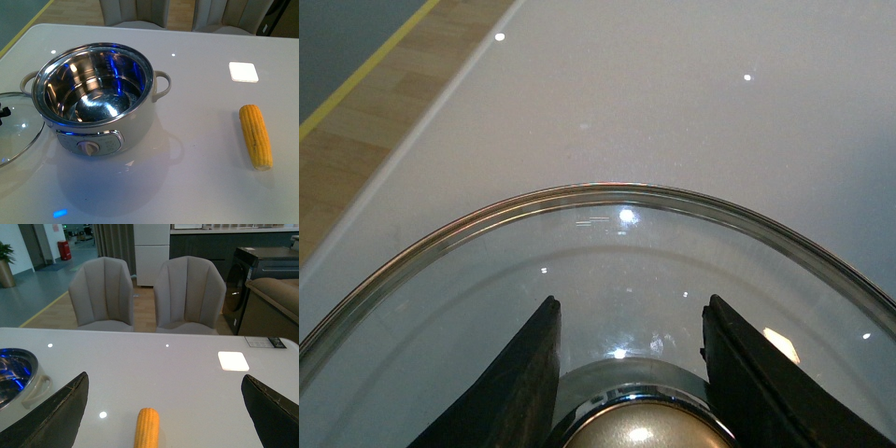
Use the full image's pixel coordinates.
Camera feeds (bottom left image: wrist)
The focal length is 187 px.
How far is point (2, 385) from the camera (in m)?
0.48
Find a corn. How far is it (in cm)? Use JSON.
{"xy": [147, 427], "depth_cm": 37.9}
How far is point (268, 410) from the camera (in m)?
0.08
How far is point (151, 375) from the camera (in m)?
0.60
